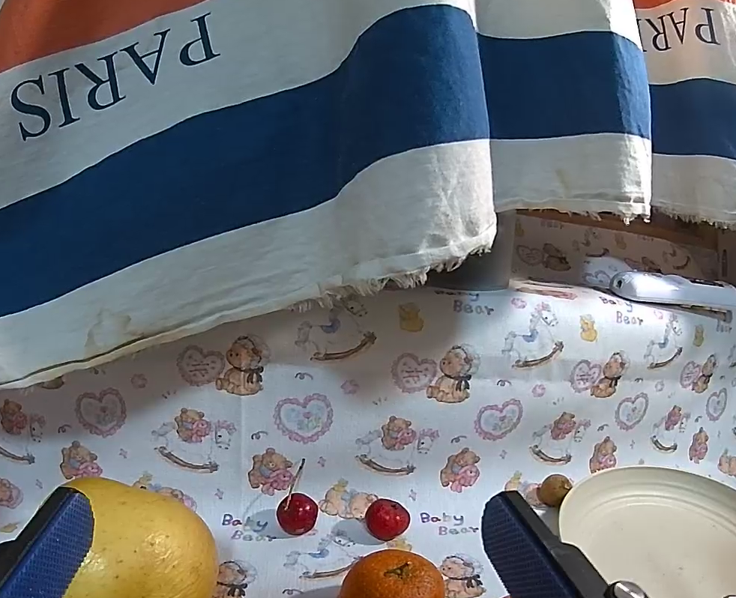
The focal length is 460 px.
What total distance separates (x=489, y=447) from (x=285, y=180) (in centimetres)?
22.0

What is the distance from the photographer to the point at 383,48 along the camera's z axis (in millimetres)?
182

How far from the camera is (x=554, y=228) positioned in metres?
0.434

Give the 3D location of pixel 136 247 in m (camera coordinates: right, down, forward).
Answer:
(-0.113, -0.028, 0.207)

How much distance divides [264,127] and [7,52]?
156 mm

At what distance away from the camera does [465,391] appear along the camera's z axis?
0.951 ft

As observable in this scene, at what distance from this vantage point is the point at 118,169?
20.7 cm

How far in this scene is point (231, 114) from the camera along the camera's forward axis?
21.4cm

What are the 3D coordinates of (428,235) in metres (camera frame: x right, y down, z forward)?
(0.025, -0.026, 0.185)

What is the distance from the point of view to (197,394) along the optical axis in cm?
26.3

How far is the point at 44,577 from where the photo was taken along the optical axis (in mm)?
63

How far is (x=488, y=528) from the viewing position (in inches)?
4.16

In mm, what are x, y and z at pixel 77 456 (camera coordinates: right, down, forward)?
(-189, 101, 245)

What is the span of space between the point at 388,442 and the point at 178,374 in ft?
0.460

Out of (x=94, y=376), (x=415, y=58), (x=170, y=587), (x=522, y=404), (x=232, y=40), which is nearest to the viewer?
(x=170, y=587)

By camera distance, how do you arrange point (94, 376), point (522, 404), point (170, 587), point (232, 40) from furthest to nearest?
point (522, 404), point (94, 376), point (232, 40), point (170, 587)

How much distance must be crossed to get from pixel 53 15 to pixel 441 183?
22.8 cm

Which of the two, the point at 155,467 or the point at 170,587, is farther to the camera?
the point at 155,467

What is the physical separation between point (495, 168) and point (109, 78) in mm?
223

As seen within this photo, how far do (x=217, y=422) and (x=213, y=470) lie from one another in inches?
1.35

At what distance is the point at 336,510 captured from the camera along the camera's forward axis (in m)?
0.281

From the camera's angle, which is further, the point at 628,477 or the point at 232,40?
the point at 628,477
